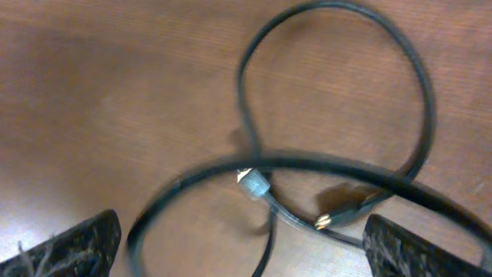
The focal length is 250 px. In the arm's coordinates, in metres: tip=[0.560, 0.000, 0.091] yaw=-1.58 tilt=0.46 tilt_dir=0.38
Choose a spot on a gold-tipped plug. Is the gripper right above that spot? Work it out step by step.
Gold-tipped plug: at (324, 221)
Where the gripper would land: (266, 183)
Gap right in the image ~ 0.041 m
Gap up in the image ~ -0.027 m
Image right, in the arm's axes = (cos(yaw), sin(yaw)) = (cos(-1.58), sin(-1.58)) = (-0.009, -1.000)
Image up, in the arm's axes = (-sin(yaw), cos(yaw)) = (1.000, -0.009)
Move = gap right * image right + gap up * image up = 0.041 * (-0.009, -1.000) + (-0.027) * (1.000, -0.009) = (-0.027, -0.041) m
Target = tip + move = (0.560, 0.000) + (-0.027, -0.041) = (0.533, -0.041) m
Distance to move = sqrt((-0.027)**2 + (-0.041)**2) = 0.049 m
Lined up (within 0.02 m)? 0.049 >= 0.02, so no
